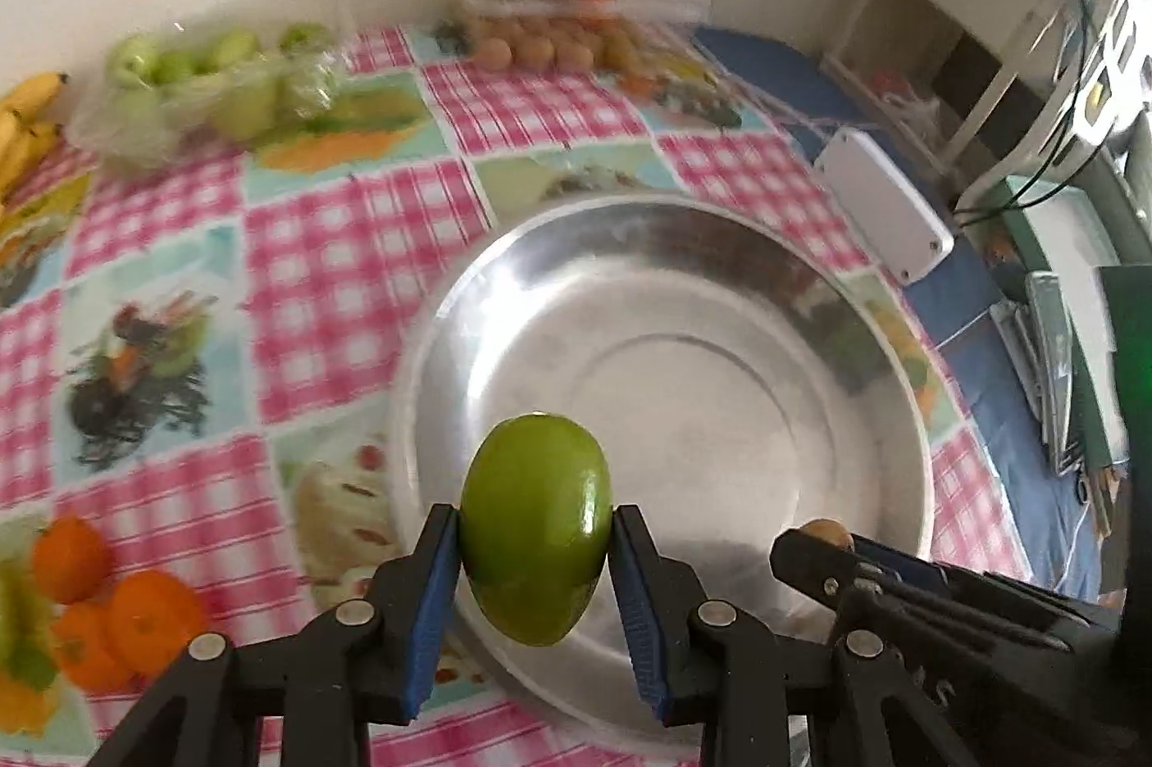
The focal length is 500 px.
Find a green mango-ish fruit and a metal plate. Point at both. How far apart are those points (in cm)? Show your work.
Green mango-ish fruit: at (535, 497), depth ≈ 10.2 cm
Metal plate: at (745, 405), depth ≈ 21.1 cm
Offset across the image ≈ 9.7 cm
Depth offset = 21.1 - 10.2 = 10.9 cm
Distance = √(offset across the image² + depth offset²) = √(9.7² + 10.9²) = 14.6 cm
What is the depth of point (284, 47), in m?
0.254
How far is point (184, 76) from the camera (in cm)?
23.4
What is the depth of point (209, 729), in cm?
4.5
